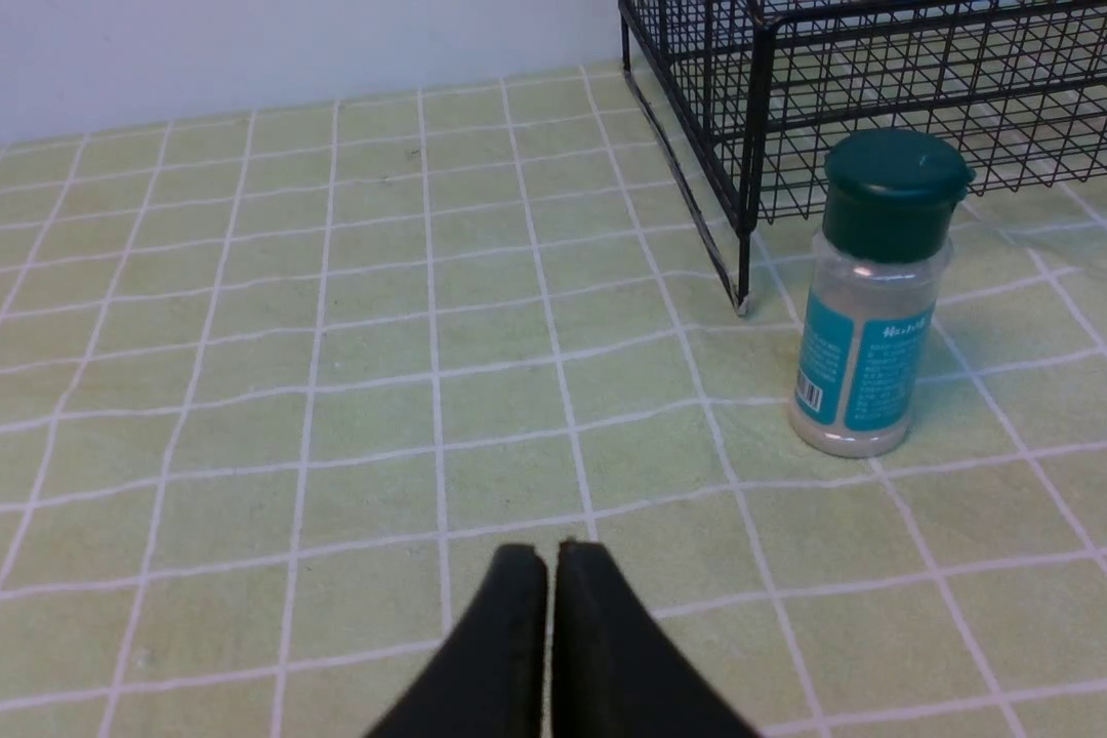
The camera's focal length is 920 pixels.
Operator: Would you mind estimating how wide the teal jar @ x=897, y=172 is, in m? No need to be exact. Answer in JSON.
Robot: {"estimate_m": 0.03}
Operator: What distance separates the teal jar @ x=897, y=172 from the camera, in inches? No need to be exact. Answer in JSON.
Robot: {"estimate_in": 10}
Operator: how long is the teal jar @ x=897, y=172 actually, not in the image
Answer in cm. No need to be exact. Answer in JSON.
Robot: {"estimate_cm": 10}
